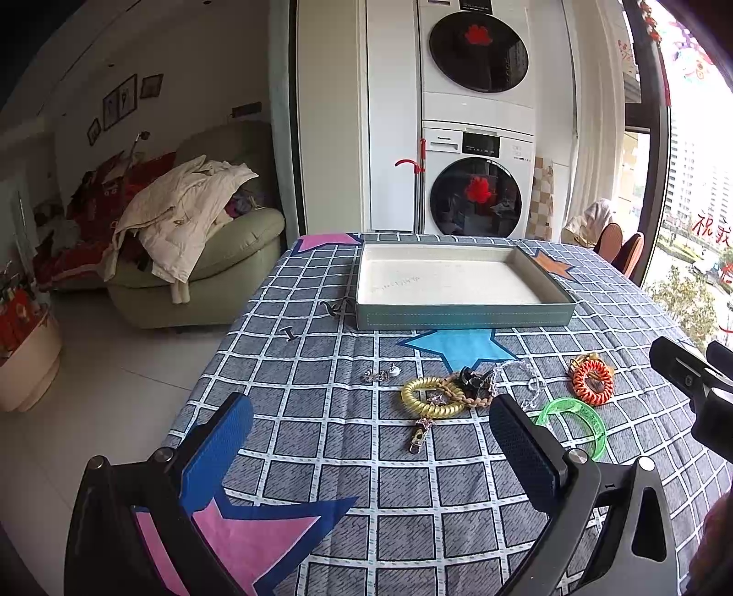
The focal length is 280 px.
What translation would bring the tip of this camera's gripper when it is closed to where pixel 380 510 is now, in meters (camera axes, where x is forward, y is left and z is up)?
(0.028, -0.008, -0.098)

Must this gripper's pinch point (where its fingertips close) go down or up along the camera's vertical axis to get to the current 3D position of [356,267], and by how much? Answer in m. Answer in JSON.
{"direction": "up", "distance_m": 0.112}

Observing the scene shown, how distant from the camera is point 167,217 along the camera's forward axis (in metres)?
0.851

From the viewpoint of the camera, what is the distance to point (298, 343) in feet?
1.039

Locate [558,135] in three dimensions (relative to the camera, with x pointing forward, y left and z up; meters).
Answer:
(1.126, -1.098, 1.036)

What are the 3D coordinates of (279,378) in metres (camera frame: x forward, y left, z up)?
(0.272, 0.092, -0.066)

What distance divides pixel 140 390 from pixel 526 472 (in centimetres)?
137.2

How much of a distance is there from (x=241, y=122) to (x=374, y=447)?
1854mm

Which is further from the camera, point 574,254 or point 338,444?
point 574,254

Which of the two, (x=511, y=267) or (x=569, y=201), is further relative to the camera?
(x=569, y=201)

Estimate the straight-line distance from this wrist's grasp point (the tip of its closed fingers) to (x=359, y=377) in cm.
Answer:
14.0

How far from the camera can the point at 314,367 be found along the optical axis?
28.3 centimetres

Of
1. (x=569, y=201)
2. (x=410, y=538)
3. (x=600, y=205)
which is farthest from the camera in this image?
(x=569, y=201)

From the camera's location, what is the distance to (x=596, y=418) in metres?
0.188

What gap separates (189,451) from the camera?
0.214ft

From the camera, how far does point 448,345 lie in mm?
302

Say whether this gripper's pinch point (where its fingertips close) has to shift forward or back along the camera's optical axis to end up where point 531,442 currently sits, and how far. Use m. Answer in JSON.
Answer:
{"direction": "back", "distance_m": 0.059}

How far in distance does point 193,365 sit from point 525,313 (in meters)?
1.219

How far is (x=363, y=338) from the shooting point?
1.042 ft

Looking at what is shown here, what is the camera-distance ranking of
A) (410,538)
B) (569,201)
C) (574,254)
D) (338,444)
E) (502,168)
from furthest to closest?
(569,201) > (502,168) > (574,254) > (338,444) > (410,538)

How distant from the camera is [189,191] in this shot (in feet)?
2.979

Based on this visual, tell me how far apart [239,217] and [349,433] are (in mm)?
1110

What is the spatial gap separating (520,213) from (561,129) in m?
0.650

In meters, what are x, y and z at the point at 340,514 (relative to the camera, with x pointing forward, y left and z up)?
(0.157, 0.020, -0.137)

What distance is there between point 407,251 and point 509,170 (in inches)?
44.49

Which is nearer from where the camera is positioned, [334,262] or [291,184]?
[334,262]

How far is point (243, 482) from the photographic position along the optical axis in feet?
0.571
